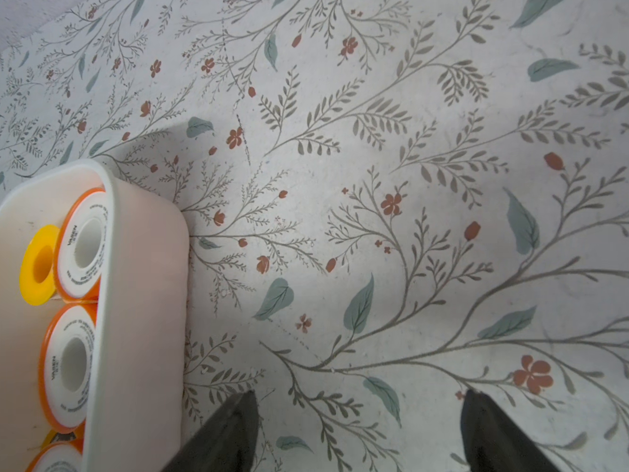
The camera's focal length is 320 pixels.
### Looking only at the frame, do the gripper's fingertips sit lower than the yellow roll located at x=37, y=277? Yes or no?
Yes.

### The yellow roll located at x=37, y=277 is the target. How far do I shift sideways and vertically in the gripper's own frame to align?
Move the gripper 252 mm to the left and 51 mm down.

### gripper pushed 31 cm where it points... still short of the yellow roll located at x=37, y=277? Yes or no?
No

